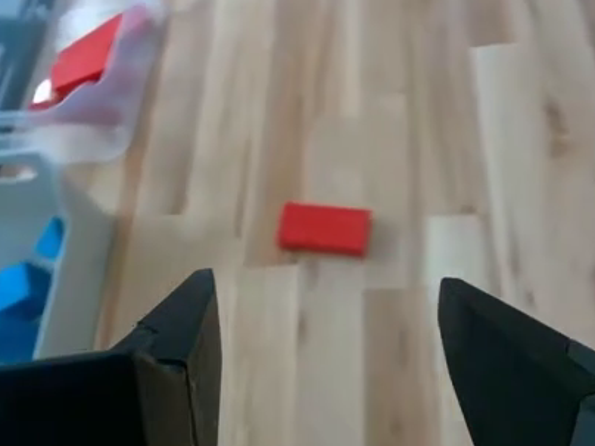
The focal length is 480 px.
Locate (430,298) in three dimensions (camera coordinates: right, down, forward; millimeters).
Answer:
(84, 47, 296)

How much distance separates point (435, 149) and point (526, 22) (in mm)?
133

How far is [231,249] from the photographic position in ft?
1.128

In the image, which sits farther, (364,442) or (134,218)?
(134,218)

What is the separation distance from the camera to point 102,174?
0.399 meters

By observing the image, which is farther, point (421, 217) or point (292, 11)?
point (292, 11)

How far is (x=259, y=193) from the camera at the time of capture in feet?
1.167

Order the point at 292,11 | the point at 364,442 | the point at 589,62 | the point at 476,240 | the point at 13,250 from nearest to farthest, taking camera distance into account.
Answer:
the point at 364,442 → the point at 476,240 → the point at 589,62 → the point at 13,250 → the point at 292,11

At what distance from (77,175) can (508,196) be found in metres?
0.336

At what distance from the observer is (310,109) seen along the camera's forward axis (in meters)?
0.375

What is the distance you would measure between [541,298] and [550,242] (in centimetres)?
3.7

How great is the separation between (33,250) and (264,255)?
0.612 feet

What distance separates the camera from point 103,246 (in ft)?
1.167

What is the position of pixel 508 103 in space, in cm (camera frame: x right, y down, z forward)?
(15.3, -8.6, 33.5)

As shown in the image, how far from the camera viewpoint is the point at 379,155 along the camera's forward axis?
1.132ft

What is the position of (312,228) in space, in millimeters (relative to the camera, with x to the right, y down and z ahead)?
(11, 4, 320)

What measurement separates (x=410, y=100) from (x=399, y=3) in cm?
10.0

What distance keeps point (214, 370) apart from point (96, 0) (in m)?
0.503

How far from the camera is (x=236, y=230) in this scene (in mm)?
349

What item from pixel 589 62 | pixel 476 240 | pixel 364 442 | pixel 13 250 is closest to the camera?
pixel 364 442

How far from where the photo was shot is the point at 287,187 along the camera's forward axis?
13.88 inches

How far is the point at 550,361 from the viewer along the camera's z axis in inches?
2.51
